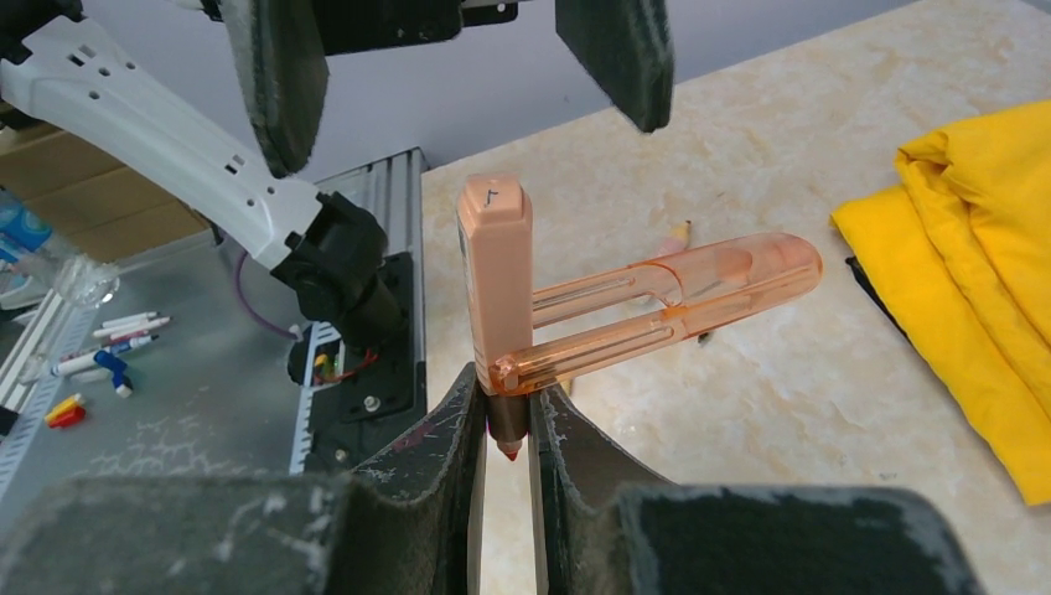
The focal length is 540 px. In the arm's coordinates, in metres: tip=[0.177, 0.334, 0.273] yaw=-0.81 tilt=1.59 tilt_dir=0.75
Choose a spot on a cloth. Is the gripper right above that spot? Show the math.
Cloth: pixel (947, 234)
Spot straight below the gripper: below the picture
Error right in the picture ≈ 0.265 m
Error up in the picture ≈ 0.201 m
Picture right, in the arm's axes = (cos(yaw), sin(yaw)) = (cos(-0.81), sin(-0.81)) = (0.689, -0.724)
Picture up, in the arm's axes = (-sin(yaw), cos(yaw)) = (0.724, 0.689)
Move = error right * picture right + error up * picture up = 0.265 * (0.689, -0.724) + 0.201 * (0.724, 0.689) = (0.328, -0.053) m
Target = tip + move = (0.177, 0.334) + (0.328, -0.053) = (0.505, 0.281) m
Distance to move = sqrt(0.328^2 + (-0.053)^2) = 0.332 m
Lined up (within 0.02 m)? 0.332 >= 0.02, so no
